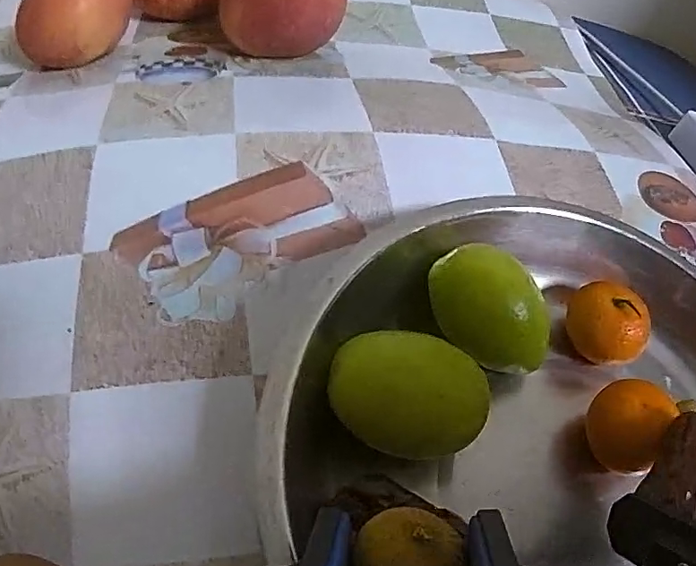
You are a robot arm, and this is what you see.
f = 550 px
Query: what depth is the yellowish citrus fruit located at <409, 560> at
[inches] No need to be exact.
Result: It's about 4 in away.
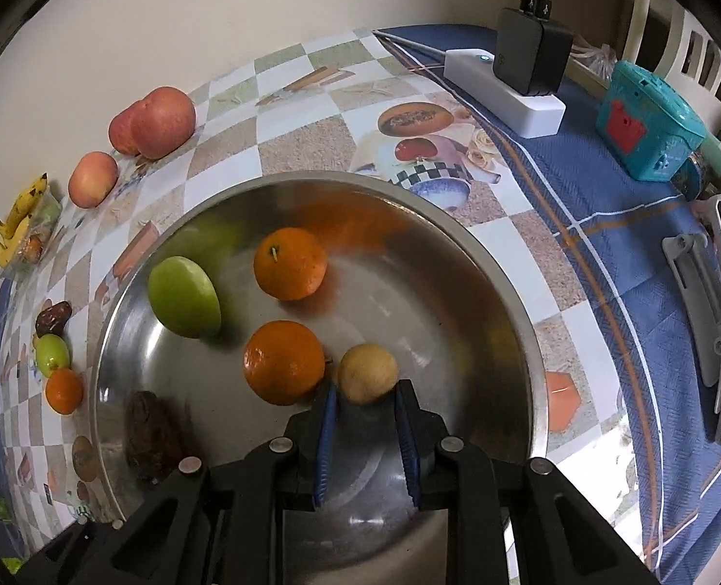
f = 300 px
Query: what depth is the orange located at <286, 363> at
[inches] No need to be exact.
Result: It's about 4 in away.
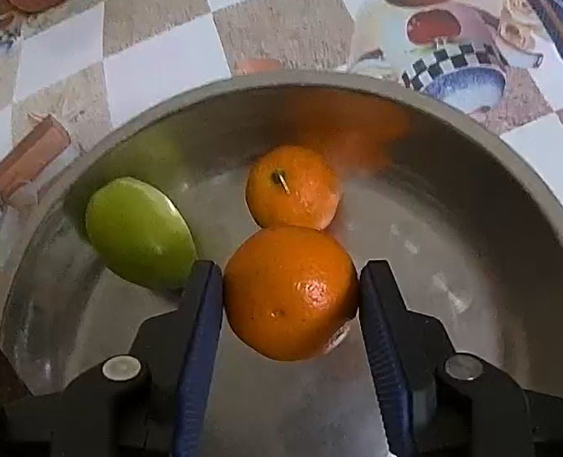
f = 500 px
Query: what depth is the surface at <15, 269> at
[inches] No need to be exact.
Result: It's about 8 in away.
